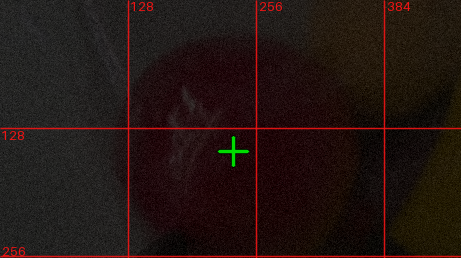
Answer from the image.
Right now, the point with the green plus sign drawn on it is one inch from the gripper tips.
